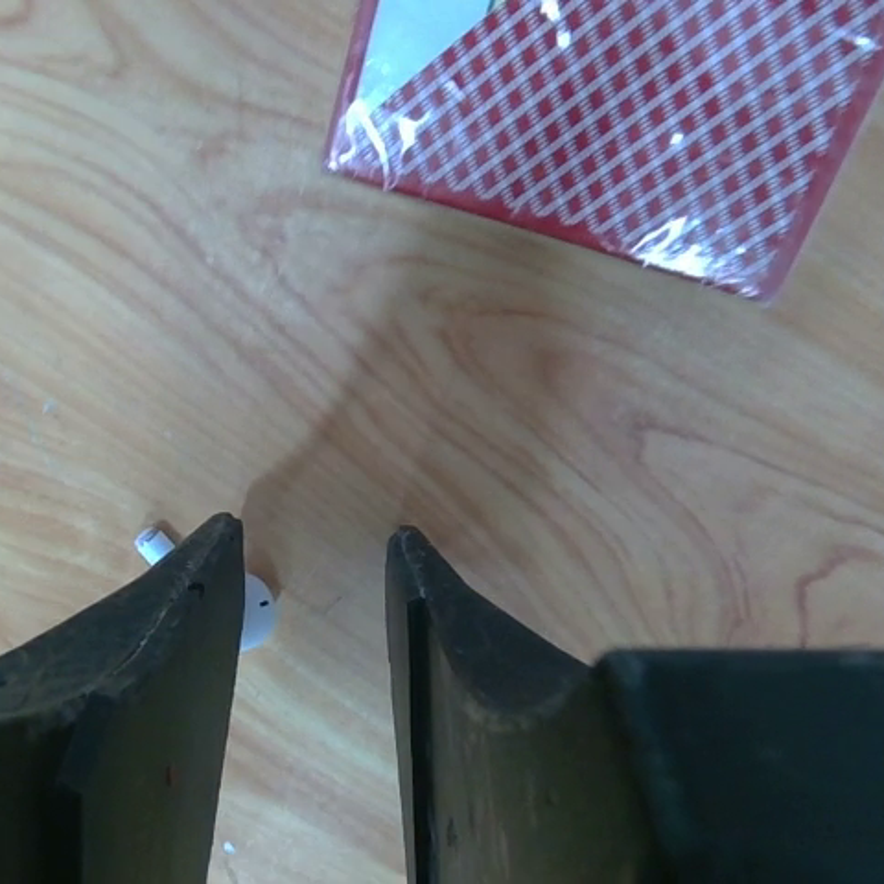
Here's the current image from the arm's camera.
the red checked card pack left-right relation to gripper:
right
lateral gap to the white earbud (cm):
1.2 left
